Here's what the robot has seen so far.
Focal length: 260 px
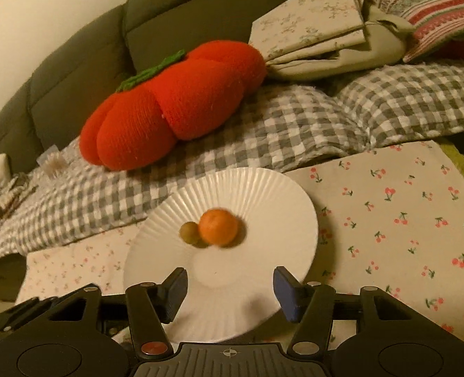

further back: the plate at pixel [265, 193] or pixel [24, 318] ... the plate at pixel [265, 193]
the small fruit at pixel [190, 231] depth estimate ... 0.280 m
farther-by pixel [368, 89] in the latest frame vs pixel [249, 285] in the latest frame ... 0.124 m
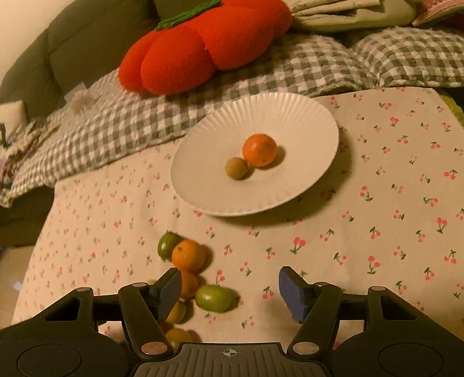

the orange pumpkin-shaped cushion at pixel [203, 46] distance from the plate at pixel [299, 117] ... 0.189 m
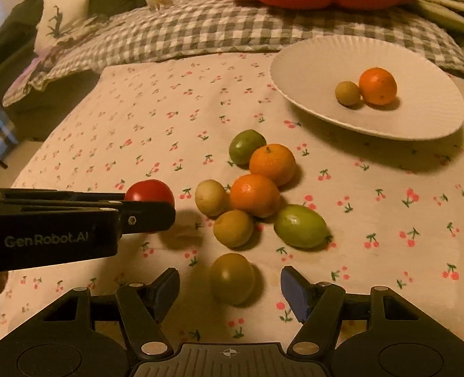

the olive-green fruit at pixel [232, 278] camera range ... 0.145 m
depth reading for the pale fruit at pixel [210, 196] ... 0.190 m
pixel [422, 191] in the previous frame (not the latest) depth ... 0.222 m
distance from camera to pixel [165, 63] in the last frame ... 0.419 m
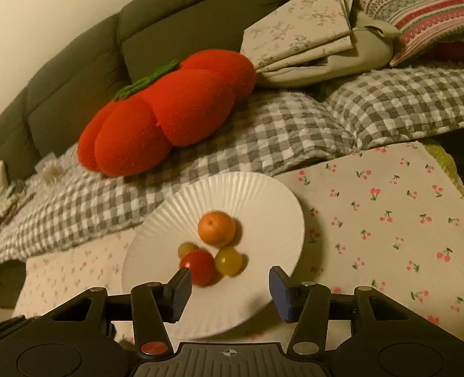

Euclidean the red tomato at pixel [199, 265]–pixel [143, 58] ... 0.784 m
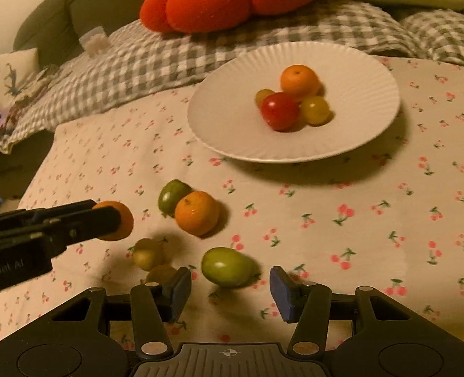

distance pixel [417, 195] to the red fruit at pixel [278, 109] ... 0.143 m
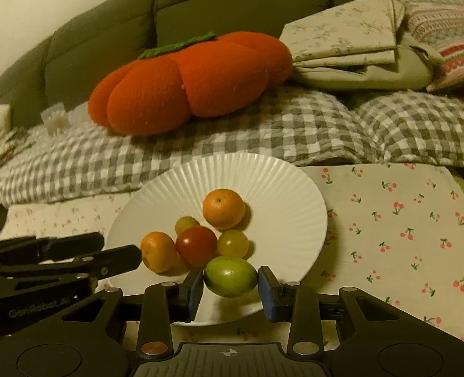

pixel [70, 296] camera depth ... 0.105 m
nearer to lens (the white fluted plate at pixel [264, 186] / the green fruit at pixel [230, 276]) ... the green fruit
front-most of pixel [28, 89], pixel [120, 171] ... pixel [120, 171]
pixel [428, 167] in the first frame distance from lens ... 0.230 m
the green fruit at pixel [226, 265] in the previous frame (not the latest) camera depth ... 0.165 m
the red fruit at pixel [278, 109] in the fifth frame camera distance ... 0.229 m
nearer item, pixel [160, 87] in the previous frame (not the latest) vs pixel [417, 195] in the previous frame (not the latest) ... pixel [417, 195] in the previous frame (not the latest)
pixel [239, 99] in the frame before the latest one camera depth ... 0.282 m
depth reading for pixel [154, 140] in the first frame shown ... 0.337 m
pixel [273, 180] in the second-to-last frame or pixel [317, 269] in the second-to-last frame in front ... pixel [317, 269] in the second-to-last frame
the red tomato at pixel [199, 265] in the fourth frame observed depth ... 0.250 m
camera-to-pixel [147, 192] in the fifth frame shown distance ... 0.258 m
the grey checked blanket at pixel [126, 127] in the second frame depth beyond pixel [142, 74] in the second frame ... 0.070 m
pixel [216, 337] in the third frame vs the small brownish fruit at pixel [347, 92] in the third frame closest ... pixel [216, 337] in the third frame
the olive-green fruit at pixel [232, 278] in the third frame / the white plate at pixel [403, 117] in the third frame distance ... 0.221 m
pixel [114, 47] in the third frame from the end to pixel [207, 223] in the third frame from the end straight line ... 0.848 m
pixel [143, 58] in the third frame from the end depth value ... 0.767 m
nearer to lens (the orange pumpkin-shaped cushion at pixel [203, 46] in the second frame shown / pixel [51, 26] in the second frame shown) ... the orange pumpkin-shaped cushion at pixel [203, 46] in the second frame shown
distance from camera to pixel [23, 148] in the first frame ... 0.916 m
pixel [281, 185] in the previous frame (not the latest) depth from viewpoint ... 0.212 m
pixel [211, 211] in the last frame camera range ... 0.249 m
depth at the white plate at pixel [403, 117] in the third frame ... 0.209 m
